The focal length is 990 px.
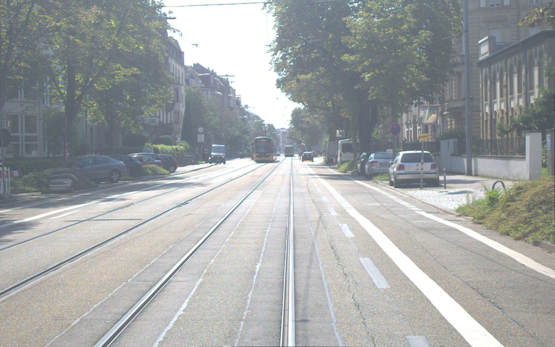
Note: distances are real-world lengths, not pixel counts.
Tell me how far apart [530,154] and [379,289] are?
28.7 meters

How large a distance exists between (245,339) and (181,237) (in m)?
9.17

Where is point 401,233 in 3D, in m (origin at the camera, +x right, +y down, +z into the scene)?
(2.25, 1.13, 17.74)

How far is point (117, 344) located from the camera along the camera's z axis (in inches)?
316

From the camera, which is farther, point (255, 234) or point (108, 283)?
point (255, 234)

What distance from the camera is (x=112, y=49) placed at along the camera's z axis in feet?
162

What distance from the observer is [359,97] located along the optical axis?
66.4 meters

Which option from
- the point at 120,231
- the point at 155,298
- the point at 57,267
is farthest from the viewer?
the point at 120,231

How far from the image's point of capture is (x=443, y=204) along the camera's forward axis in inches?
1087

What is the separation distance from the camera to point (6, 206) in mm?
28258

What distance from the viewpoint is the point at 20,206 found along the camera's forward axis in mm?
28199

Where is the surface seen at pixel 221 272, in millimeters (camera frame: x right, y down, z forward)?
(-681, 1273, 12414)

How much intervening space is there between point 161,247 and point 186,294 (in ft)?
16.2

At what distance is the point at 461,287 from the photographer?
1130 cm

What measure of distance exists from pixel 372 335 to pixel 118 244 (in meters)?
8.62

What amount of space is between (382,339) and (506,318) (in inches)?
68.3

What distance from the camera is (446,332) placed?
8.40 m

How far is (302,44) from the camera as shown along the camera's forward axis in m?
64.3

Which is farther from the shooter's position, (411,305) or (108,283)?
(108,283)

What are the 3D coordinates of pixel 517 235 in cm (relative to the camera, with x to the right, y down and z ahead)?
(435, 117, 1777)

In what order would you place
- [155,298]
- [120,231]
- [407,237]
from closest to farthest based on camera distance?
[155,298], [407,237], [120,231]

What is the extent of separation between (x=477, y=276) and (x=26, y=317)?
561 cm

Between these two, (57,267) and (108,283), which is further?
(57,267)
